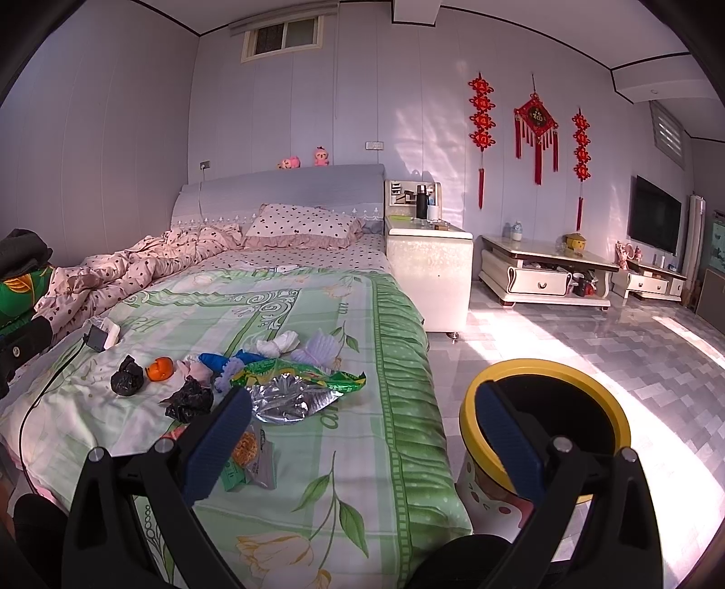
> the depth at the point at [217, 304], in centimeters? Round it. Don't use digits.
seventy-seven centimetres
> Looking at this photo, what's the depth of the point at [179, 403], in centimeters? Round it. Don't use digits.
thirty-one centimetres
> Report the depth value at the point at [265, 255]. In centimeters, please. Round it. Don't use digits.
one hundred sixty centimetres
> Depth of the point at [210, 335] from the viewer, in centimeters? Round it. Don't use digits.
fifty-nine centimetres
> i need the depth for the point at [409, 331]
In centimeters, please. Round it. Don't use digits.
fifty-nine centimetres
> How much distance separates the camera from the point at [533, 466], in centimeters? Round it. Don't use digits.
six centimetres
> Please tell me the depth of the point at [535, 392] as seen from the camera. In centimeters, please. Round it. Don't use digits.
forty centimetres
